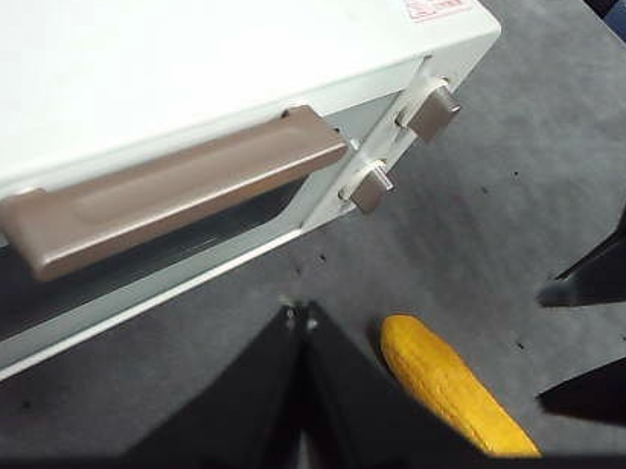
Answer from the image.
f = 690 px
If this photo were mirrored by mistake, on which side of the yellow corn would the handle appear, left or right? right
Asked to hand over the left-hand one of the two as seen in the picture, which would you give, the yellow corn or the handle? the handle
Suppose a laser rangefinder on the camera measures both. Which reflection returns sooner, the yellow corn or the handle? the handle
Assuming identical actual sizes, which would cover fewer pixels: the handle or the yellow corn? the yellow corn
